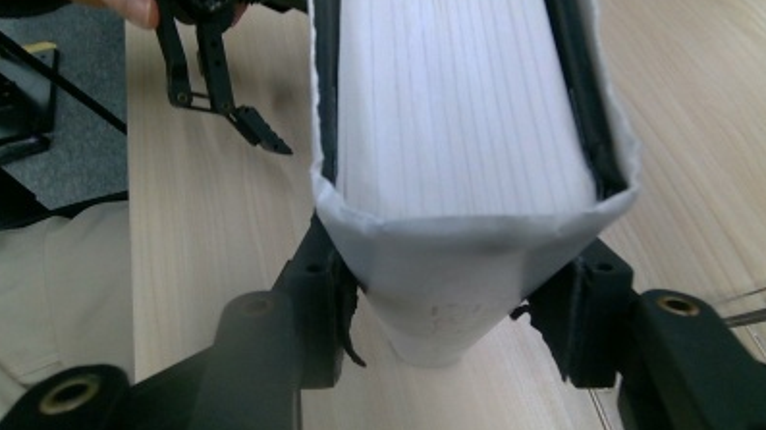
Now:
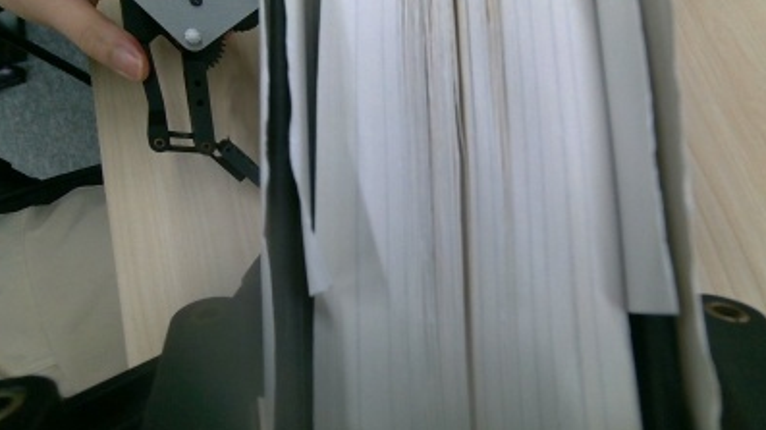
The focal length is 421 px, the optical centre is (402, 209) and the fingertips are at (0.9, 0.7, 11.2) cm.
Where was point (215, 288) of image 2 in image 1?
[228, 286]
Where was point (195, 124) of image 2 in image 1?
[214, 85]
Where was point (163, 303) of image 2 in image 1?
[175, 302]
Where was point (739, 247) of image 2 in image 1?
[715, 218]
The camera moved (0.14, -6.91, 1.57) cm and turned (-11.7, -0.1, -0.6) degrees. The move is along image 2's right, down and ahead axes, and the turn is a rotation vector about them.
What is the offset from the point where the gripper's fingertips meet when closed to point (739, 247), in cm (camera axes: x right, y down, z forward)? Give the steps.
In image 1: (715, 218)
Lens distortion: small
With the camera's turn undone = (715, 218) rotated by (11.7, 0.1, 0.6) degrees = (721, 134)
Parallax in y = 134 - 247 = -113 px
Pixels from centre = 134 - 209 = -75 px
Depth = (focal length * move down - pixels from centre * move ahead) / parallax = (421 * (-6.91) - (-75) * 1.57) / (-113) = (-2909.11 - (-117.75)) / (-113) = -2791.36 / (-113) = 24.7 cm
Right of the camera: about 20.0 cm
Down from the camera: about 2.3 cm
Offset = (right, down, depth) - fingertips = (20.0, 2.3, 24.7) - (0.9, 0.7, 11.2) = (19.1, 1.6, 13.5) cm
If I closed now, would that point be between the fingertips? no
